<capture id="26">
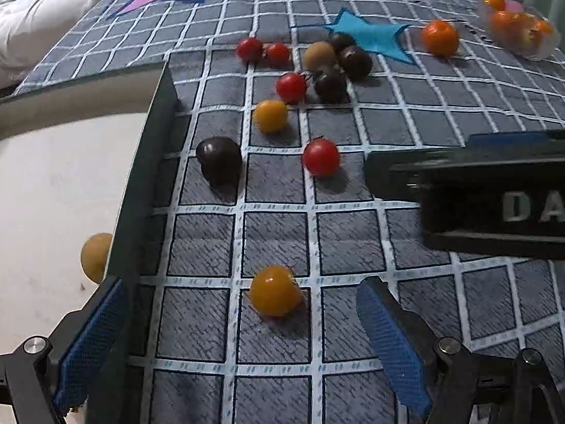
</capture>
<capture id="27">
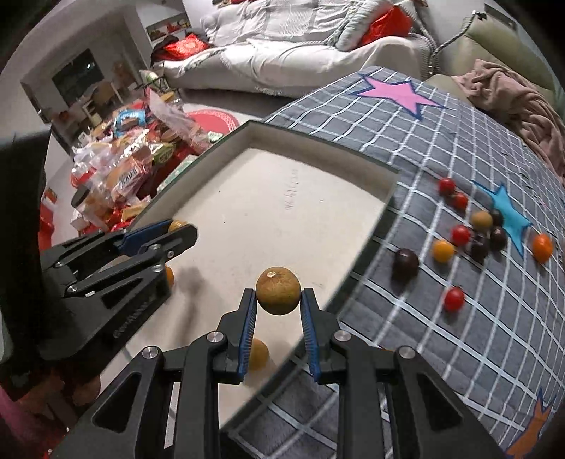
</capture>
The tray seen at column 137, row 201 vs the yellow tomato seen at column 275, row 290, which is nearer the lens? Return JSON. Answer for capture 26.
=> {"estimate": "yellow tomato"}
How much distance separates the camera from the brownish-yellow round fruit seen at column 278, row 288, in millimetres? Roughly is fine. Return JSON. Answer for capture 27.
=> {"estimate_mm": 111}
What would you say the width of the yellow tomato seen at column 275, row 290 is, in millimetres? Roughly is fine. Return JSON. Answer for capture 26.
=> {"estimate_mm": 22}
